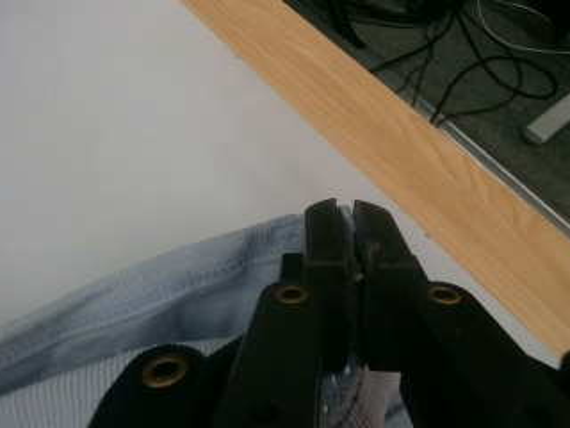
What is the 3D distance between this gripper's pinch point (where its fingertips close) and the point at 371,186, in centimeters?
15.7

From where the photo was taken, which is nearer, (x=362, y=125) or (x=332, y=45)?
(x=362, y=125)

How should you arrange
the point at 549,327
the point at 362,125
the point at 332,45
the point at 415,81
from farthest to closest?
the point at 415,81
the point at 332,45
the point at 362,125
the point at 549,327

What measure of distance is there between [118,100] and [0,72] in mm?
85

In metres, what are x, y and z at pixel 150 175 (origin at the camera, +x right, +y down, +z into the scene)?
(-0.085, -0.025, 0.252)

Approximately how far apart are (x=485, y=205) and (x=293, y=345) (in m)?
0.27

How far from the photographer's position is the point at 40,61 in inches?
11.45

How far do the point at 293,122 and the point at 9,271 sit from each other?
0.20m

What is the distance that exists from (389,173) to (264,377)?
0.842ft

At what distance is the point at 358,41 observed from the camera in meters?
1.31

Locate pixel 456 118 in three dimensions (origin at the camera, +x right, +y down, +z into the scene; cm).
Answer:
(53.8, -29.9, 118.0)

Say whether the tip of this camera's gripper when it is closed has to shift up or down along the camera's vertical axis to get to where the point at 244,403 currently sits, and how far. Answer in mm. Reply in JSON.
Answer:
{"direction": "down", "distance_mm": 18}

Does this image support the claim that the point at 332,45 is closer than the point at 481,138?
Yes

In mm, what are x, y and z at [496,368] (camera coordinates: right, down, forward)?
(30, 22, 53)

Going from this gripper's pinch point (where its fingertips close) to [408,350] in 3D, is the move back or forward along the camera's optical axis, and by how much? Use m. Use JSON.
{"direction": "back", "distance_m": 0.039}

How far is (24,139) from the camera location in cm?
25.7

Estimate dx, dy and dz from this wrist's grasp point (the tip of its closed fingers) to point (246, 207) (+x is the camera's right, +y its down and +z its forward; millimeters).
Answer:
(-39, -10, 134)

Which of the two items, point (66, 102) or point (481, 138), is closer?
point (66, 102)

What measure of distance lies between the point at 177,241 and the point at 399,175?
6.63 inches

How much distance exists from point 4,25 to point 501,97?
1.35m

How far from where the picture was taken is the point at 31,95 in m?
0.28

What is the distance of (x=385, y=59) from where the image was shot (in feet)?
4.20

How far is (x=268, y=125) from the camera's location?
0.28 metres

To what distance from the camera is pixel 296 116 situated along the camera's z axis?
286mm

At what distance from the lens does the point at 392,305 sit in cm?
7.9

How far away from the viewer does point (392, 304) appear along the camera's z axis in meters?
0.08

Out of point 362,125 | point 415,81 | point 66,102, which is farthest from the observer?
point 415,81
